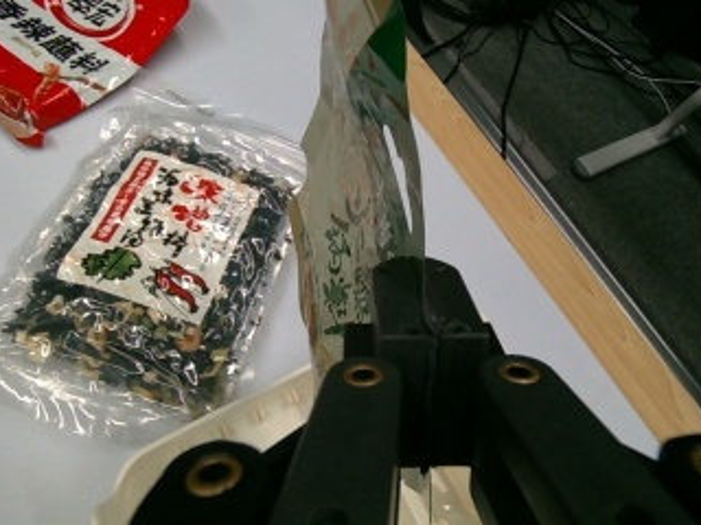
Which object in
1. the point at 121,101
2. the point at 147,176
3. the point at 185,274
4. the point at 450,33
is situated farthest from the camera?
the point at 450,33

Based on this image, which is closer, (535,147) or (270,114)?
(270,114)

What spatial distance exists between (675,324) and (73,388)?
143.8 cm

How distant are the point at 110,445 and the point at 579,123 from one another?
63.34 inches

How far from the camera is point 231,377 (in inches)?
12.85

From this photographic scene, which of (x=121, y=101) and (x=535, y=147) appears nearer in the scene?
(x=121, y=101)

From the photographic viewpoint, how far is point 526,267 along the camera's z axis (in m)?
0.429

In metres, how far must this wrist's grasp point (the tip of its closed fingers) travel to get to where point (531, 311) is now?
0.334

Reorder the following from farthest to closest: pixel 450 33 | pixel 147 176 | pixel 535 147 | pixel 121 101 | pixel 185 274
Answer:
pixel 450 33 → pixel 535 147 → pixel 121 101 → pixel 147 176 → pixel 185 274

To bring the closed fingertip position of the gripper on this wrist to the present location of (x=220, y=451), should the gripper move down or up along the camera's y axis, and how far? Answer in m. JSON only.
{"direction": "down", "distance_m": 0.016}

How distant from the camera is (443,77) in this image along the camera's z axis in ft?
4.829

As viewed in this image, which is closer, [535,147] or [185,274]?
[185,274]

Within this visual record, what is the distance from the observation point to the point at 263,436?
32.3cm

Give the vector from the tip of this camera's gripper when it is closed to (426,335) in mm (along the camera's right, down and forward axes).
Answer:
(-1, 5, -34)

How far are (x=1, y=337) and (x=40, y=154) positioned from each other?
153 mm

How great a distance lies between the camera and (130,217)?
1.144ft

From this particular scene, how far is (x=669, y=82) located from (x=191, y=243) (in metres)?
1.931

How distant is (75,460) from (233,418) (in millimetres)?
101

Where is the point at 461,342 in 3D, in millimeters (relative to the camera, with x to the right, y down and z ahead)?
(18, 13, 77)

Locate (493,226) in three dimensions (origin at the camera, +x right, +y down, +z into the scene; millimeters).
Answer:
(134, -34, 439)

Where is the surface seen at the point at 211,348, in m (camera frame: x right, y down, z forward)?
(-0.094, 0.059, 0.326)

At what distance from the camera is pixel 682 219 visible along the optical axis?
1424 mm

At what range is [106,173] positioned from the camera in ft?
1.200

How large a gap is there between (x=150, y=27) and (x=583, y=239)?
4.034ft

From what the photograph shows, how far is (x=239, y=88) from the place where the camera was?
1.461 ft

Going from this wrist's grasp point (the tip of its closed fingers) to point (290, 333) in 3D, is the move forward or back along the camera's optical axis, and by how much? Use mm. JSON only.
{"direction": "forward", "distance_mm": 249}

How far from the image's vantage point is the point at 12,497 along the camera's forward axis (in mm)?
289
